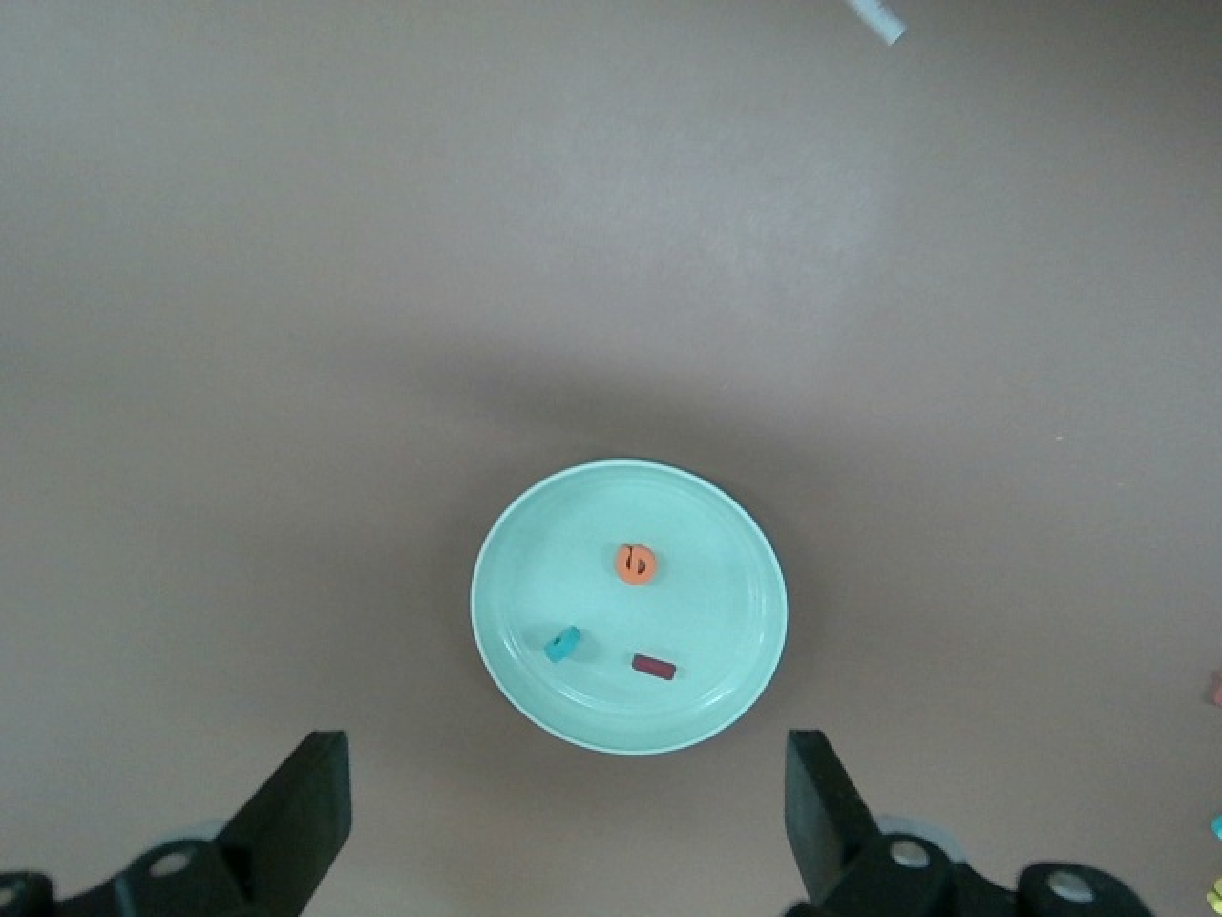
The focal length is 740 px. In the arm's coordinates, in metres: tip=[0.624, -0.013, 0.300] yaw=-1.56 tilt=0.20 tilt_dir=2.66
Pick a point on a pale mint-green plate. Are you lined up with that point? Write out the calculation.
Pale mint-green plate: at (711, 616)
Going straight down, the gripper lands at: (645, 440)
Offset right in the image ≈ 0.041 m
Offset up in the image ≈ -0.112 m
Image right, in the arm's axes = (cos(yaw), sin(yaw)) = (cos(-1.56), sin(-1.56)) = (0.011, -1.000)
Image up, in the arm's axes = (-sin(yaw), cos(yaw)) = (1.000, 0.011)
Move = offset right · image right + offset up · image up = 0.041 · (0.011, -1.000) + (-0.112) · (1.000, 0.011) = (-0.112, -0.042) m
Goal = tip + move = (0.624, -0.013) + (-0.112, -0.042) = (0.512, -0.055) m
Distance to move = √((-0.112)² + (-0.042)²) = 0.120 m
Lined up (within 0.02 m)? 0.120 ≥ 0.02, so no
